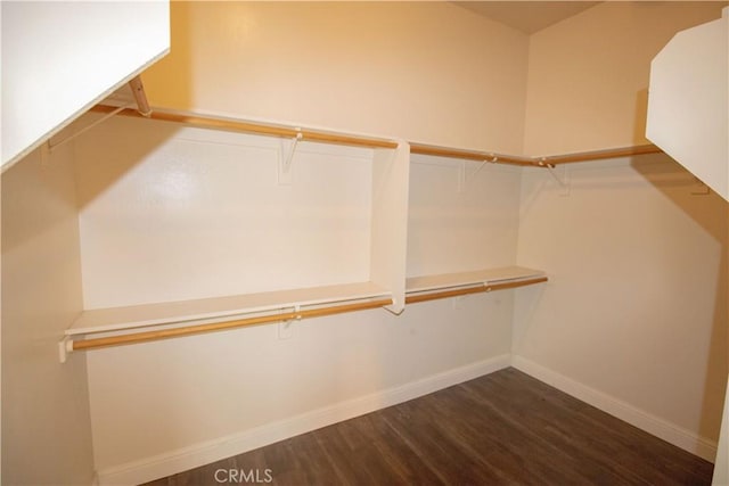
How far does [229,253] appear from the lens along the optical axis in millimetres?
1855

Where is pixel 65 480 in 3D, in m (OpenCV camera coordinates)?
(-1.11, 0.89, 1.26)

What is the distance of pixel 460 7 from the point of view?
2.56 metres

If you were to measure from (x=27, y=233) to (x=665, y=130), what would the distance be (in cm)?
196

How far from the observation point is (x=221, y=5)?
1749 mm

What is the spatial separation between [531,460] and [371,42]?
2753 mm

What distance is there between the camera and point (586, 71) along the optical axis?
2545 millimetres

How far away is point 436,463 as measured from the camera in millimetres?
1937

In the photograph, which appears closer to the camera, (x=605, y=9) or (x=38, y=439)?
(x=38, y=439)

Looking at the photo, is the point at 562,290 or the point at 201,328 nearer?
the point at 201,328

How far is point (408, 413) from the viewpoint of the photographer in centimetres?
239

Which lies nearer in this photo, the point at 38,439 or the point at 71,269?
the point at 38,439

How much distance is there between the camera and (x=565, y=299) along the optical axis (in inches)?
107

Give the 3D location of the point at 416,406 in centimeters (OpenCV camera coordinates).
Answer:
(38, 120, 247)

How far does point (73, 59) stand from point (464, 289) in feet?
7.39

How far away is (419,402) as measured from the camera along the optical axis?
8.30 ft

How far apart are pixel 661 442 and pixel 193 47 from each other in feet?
11.8

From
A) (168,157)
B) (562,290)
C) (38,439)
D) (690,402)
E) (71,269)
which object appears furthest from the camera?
(562,290)

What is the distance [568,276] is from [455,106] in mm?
1618

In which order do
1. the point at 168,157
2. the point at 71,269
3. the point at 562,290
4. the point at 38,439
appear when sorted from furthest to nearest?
1. the point at 562,290
2. the point at 168,157
3. the point at 71,269
4. the point at 38,439

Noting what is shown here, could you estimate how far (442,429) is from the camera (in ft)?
7.31

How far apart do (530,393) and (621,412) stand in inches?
22.8

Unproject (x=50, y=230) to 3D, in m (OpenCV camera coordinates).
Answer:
(-1.14, -0.05, 1.22)
